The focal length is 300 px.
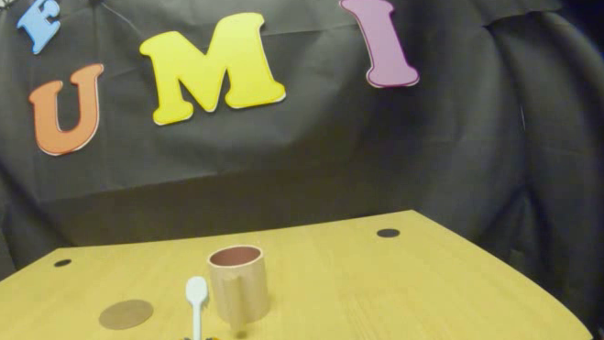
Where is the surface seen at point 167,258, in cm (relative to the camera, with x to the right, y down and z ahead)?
(-29.5, 22.5, 57.8)

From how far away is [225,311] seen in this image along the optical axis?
0.34 metres

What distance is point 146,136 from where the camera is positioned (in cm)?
69.3

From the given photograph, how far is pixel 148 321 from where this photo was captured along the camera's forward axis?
329 millimetres

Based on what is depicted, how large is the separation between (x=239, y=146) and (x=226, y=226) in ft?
0.80

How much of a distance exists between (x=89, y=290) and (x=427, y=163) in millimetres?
876

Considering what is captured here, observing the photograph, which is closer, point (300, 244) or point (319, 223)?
point (300, 244)

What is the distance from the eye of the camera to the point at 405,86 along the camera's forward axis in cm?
71.7

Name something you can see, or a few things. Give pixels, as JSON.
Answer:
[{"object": "toothbrush", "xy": [196, 316]}]

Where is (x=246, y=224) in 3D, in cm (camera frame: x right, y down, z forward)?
(-14.5, 16.3, 74.9)

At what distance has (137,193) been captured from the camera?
0.69m

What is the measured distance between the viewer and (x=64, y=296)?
1.218 ft

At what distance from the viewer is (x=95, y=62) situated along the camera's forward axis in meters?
0.67

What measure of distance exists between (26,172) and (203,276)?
2.427 ft

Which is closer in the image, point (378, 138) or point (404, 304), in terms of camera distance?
point (404, 304)

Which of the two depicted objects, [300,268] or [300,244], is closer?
[300,268]

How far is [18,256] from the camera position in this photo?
609mm

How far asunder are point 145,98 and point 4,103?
582 millimetres
